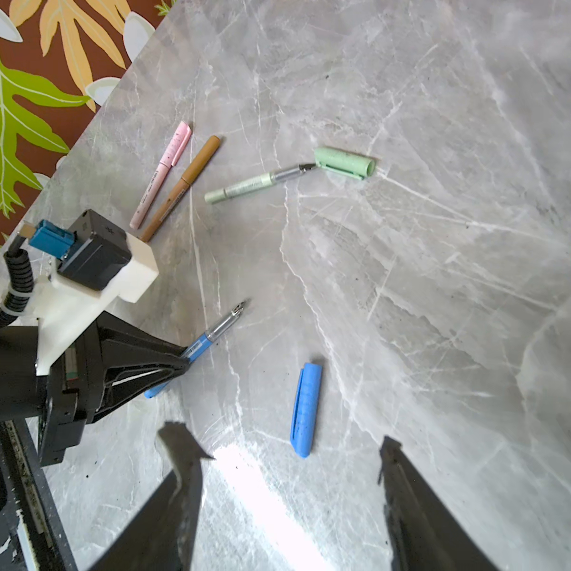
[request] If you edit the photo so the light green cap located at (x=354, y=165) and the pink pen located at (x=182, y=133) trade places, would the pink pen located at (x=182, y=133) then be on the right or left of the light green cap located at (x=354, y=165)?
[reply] Right.
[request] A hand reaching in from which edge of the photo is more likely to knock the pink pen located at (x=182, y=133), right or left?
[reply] Left.
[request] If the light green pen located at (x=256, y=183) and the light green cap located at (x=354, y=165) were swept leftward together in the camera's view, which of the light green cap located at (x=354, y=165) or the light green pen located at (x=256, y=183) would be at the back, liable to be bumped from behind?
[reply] The light green cap.
